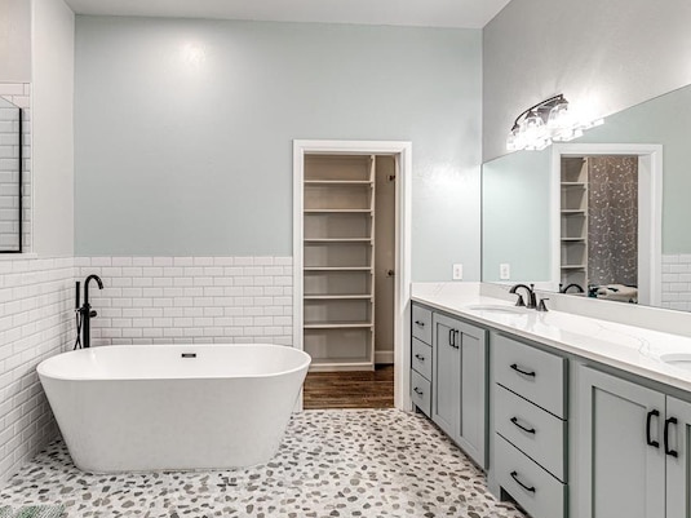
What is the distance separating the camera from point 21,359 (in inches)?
113

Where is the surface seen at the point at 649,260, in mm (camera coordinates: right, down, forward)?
(1390, 9, 2409)

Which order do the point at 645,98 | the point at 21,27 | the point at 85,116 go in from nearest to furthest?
1. the point at 645,98
2. the point at 21,27
3. the point at 85,116

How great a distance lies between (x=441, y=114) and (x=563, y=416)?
2.72m

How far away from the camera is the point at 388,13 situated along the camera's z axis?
3.80 m

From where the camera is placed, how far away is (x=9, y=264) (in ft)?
8.94

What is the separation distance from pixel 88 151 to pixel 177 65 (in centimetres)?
91

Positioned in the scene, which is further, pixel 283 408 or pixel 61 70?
pixel 61 70

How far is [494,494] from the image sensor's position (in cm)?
260

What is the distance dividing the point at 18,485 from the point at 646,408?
2.97 metres

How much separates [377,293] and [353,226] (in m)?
0.81

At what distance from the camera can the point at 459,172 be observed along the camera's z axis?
4095 mm

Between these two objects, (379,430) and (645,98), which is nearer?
(645,98)

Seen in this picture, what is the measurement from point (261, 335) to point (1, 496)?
1.88 metres

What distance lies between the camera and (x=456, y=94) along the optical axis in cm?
410

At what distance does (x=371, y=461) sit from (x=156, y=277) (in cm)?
203

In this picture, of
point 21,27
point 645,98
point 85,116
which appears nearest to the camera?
point 645,98

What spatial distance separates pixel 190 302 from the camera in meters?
3.76

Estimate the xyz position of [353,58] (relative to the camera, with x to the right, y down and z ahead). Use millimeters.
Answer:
(54, -1534, 3972)

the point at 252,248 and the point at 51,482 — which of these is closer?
the point at 51,482

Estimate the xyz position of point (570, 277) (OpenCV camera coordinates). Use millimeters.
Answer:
(1294, 108, 3003)

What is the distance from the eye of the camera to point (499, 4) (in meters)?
3.73

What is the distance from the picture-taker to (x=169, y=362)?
3495mm
